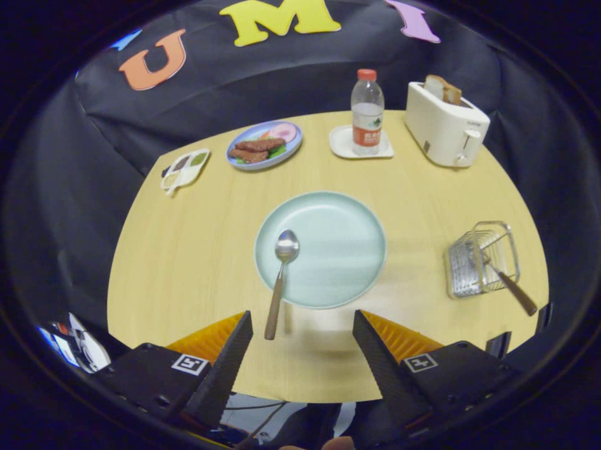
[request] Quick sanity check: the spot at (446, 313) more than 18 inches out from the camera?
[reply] No
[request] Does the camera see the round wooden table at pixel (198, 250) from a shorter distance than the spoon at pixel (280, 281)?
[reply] No
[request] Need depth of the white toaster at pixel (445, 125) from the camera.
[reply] Approximately 248 millimeters
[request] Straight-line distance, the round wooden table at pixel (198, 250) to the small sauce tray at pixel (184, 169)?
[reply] Approximately 316 millimeters
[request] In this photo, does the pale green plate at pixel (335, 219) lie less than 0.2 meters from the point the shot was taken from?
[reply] No
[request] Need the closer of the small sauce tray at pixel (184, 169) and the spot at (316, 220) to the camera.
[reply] The spot at (316, 220)
